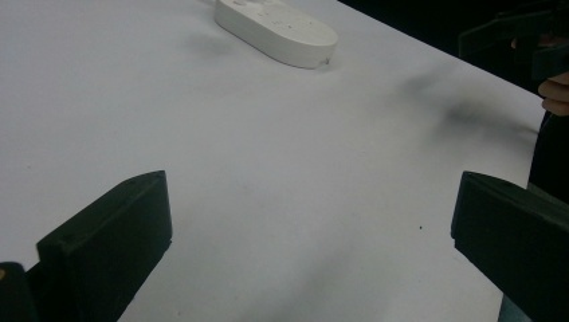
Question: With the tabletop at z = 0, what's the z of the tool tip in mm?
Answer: About 75 millimeters.

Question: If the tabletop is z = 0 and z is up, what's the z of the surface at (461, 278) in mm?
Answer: About 0 millimeters.

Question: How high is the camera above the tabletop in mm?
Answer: About 156 millimeters.

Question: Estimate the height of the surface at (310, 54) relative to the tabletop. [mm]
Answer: About 19 millimeters.

